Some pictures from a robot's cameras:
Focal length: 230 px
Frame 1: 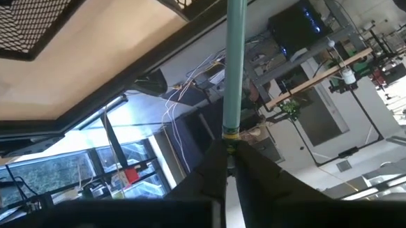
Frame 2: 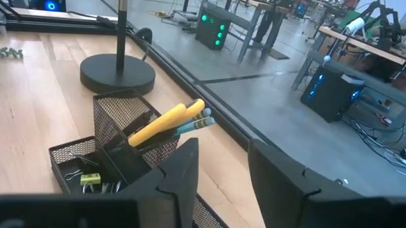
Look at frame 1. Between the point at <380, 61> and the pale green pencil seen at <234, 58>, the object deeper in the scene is the point at <380, 61>.
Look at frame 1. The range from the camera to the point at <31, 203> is 4.5 feet.
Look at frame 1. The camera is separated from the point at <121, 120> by 10.5 feet.
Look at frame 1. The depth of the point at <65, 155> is 10.2 feet.
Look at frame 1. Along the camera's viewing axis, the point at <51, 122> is 1.1 feet out.
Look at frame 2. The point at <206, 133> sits 1.4 feet from the camera.
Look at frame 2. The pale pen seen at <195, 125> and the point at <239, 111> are 6.6 feet apart.
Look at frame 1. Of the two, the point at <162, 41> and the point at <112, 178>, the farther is the point at <112, 178>.
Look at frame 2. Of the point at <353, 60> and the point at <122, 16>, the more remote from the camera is the point at <353, 60>.
